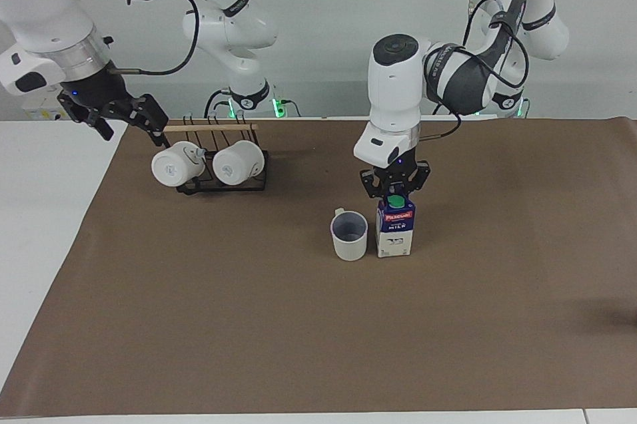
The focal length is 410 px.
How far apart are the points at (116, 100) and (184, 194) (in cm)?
48.8
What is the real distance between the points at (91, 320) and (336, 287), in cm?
52.2
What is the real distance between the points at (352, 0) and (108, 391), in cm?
144.4
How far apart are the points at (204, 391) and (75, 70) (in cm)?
60.7
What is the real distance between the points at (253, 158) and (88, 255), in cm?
44.2
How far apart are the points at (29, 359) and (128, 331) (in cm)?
18.5
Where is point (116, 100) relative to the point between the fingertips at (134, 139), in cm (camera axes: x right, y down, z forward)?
3.2, -4.4, -9.7
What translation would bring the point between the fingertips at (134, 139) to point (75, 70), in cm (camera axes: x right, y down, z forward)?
3.1, -6.4, -17.7
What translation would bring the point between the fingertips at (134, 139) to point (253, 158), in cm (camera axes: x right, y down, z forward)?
12.0, 0.5, 27.8
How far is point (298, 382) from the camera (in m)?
0.809
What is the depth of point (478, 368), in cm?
83.3
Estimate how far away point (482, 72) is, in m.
0.623
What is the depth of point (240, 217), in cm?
103.6
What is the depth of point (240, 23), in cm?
106.3
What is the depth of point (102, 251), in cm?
96.3
